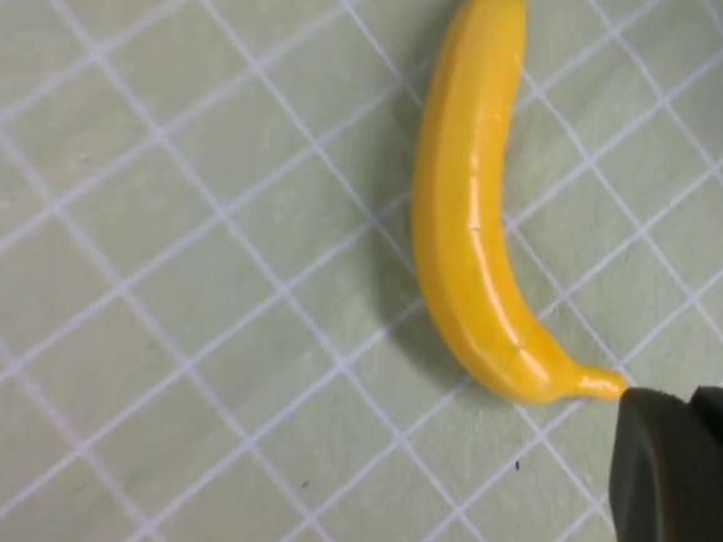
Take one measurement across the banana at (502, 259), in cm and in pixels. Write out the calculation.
Physical size: about 15.3 cm
Edge pixels: (444, 39), (540, 402)
Size in pixels = sqrt((540 - 444)^2 + (402 - 39)^2) = 375 px
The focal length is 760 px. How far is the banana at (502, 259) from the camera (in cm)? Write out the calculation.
Depth = focal length * physical size / size in pixels = 760 * 15.3 / 375 = 31.0 cm
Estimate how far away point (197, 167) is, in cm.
31.4
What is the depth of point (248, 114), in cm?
31.9
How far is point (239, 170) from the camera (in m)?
0.316
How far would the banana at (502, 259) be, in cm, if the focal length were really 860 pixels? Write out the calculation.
Depth = focal length * physical size / size in pixels = 860 * 15.3 / 375 = 35.1 cm
